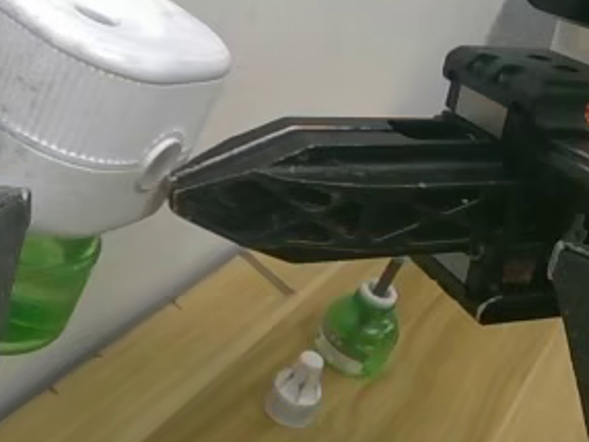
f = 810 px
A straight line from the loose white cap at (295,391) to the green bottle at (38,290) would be 26.2 cm long.
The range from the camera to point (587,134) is 17.8 cm.
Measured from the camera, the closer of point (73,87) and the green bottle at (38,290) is point (73,87).
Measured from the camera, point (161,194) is 16.4 cm away.
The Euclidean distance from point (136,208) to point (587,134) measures 9.7 cm.
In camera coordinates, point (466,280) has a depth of 19.2 cm.
